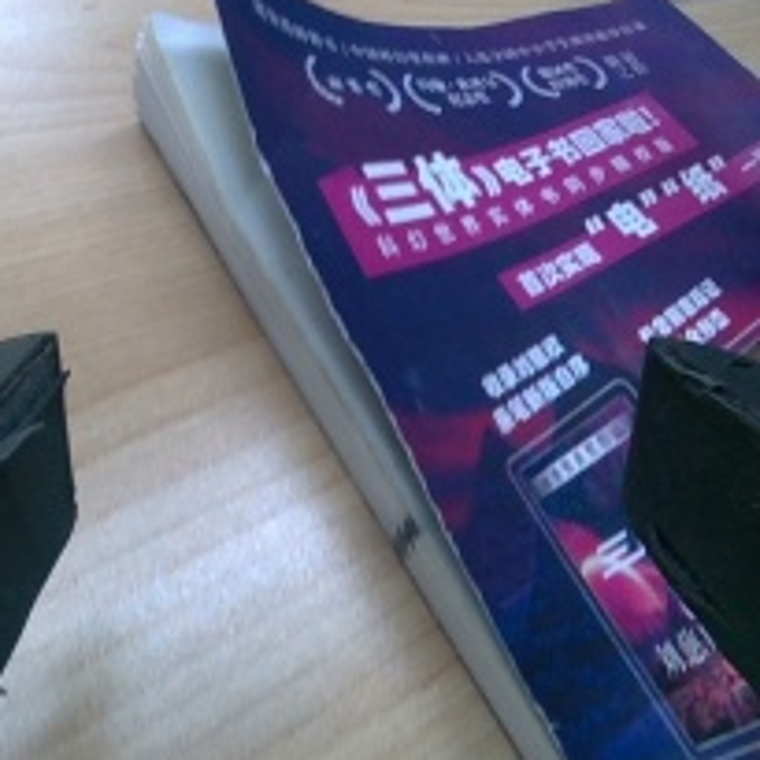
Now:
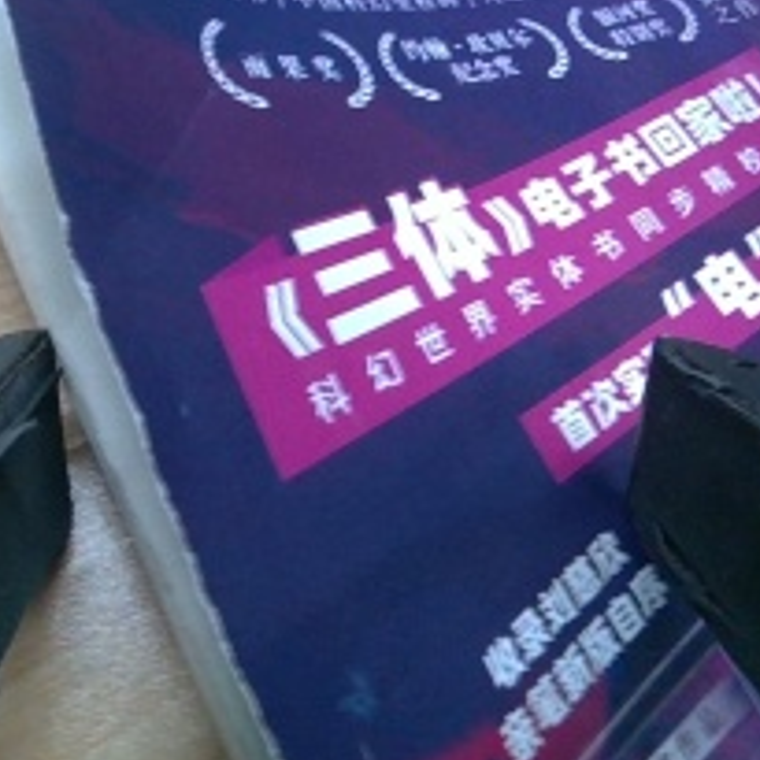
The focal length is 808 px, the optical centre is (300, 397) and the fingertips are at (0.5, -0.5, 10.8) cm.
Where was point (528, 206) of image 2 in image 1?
[498, 172]
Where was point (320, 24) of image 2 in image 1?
[368, 65]
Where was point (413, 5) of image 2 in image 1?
[421, 61]
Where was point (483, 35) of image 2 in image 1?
[466, 79]
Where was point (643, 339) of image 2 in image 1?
[573, 243]
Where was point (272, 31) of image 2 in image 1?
[342, 66]
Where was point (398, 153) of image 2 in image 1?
[418, 136]
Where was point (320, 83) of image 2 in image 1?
[370, 96]
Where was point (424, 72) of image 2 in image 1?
[431, 97]
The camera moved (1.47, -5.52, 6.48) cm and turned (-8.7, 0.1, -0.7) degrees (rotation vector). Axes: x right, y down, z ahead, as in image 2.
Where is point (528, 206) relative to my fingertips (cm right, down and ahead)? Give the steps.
Same point in image 1: (498, 172)
Lens distortion: small
With the camera's turn undone = (498, 172) rotated by (8.7, -0.1, 0.7) degrees = (511, 36)
Parallax in y = 36 − 206 = -170 px
Pixels from centre = 36 − 397 = -361 px
Depth = (focal length × move down − pixels from centre × move ahead) ÷ parallax = (808 × (-5.52) − (-361) × 6.48) ÷ (-170) = (-4460.16 − (-2339.28)) ÷ (-170) = -2120.88 ÷ (-170) = 12.5 cm
Right of the camera = (x − centre x) × depth ÷ focal length = (528 − 300) × 12.5 ÷ 808 = 3.5 cm
Down from the camera = (y − centre y) × depth ÷ focal length = (206 − 397) × 12.5 ÷ 808 = -3.0 cm
From the fingertips = (right, down, depth) − fingertips = (3.5, -3.0, 12.5) − (0.5, -0.5, 10.8) = (3.0, -2.5, 1.7) cm
Between the fingers? no
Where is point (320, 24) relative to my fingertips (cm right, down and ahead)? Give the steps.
Same point in image 1: (368, 65)
Lens distortion: small
With the camera's turn undone = (368, 65) rotated by (8.7, -0.1, 0.7) degrees = (377, -88)
Parallax in y = -88 − 24 = -112 px
Pixels from centre = -88 − 397 = -485 px
Depth = (focal length × move down − pixels from centre × move ahead) ÷ parallax = (808 × (-5.52) − (-485) × 6.48) ÷ (-112) = (-4460.16 − (-3142.8)) ÷ (-112) = -1317.36 ÷ (-112) = 11.8 cm
Right of the camera = (x − centre x) × depth ÷ focal length = (320 − 300) × 11.8 ÷ 808 = 0.3 cm
Down from the camera = (y − centre y) × depth ÷ focal length = (24 − 397) × 11.8 ÷ 808 = -5.4 cm
From the fingertips = (right, down, depth) − fingertips = (0.3, -5.4, 11.8) − (0.5, -0.5, 10.8) = (-0.2, -4.9, 1.0) cm
Between the fingers? no
